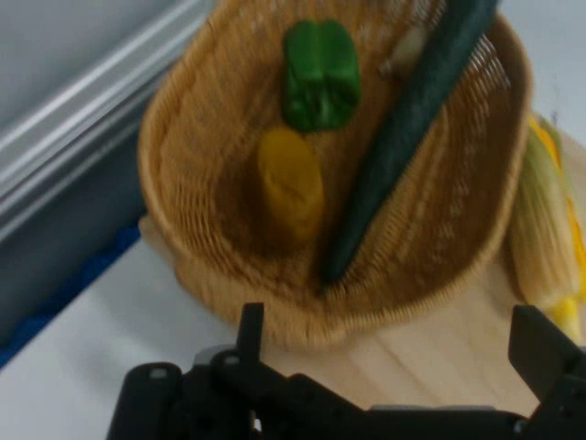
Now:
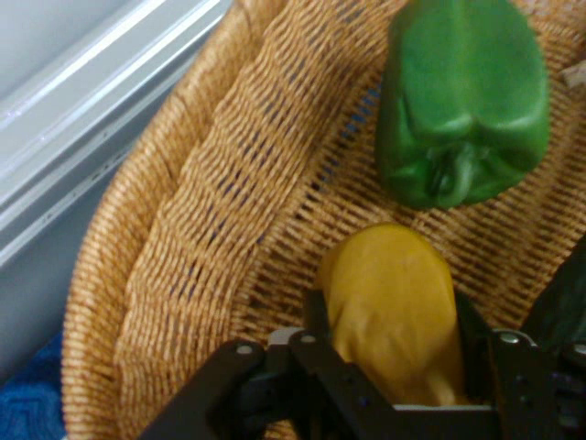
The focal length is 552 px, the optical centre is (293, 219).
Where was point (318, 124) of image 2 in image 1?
[249, 95]
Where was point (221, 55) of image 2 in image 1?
[200, 45]
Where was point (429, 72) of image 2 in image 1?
[303, 54]
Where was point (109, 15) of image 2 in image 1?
[115, 47]
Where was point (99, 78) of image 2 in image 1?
[111, 82]
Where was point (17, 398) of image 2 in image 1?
[36, 324]
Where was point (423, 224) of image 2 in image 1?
[310, 142]
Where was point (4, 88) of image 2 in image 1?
[51, 88]
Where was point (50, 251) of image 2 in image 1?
[66, 210]
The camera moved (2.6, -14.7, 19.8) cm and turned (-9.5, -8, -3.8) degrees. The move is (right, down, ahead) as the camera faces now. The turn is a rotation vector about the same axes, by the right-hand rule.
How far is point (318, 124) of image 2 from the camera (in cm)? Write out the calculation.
Same point in image 1: (249, 95)
Lens distortion: small
With the camera's turn undone = (249, 95) rotated by (9.5, 8, 3.8) degrees = (338, -6)
Disparity in y = -6 - 124 = -130 px
Pixels from centre = -6 - 219 = -225 px
Depth = (focal length × move down - pixels from centre × move ahead) / disparity = (552 × (-14.7) - (-225) × 19.8) / (-130) = (-8114.4 - (-4455)) / (-130) = -3659.4 / (-130) = 28.1 cm
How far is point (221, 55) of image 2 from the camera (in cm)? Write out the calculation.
Same point in image 1: (200, 45)
Lens distortion: small
With the camera's turn undone = (200, 45) rotated by (9.5, 8, 3.8) degrees = (290, -63)
Disparity in y = -63 - 55 = -118 px
Pixels from centre = -63 - 219 = -282 px
Depth = (focal length × move down - pixels from centre × move ahead) / disparity = (552 × (-14.7) - (-282) × 19.8) / (-118) = (-8114.4 - (-5583.6)) / (-118) = -2530.8 / (-118) = 21.4 cm
